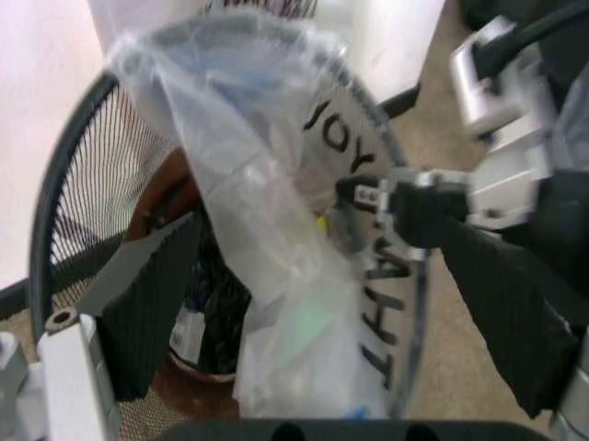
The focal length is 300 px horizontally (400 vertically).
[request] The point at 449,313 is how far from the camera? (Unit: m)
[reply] 0.554 m
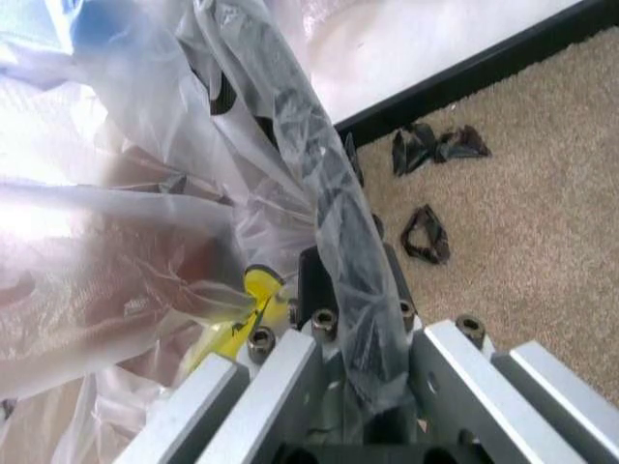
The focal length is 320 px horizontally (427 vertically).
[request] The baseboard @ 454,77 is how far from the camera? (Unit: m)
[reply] 0.426 m
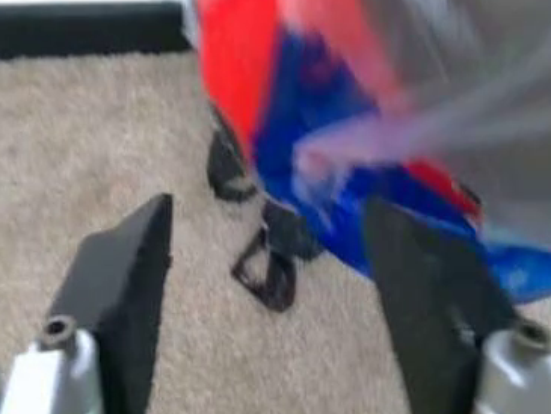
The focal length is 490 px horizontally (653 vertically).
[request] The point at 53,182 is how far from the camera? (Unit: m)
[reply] 0.443 m
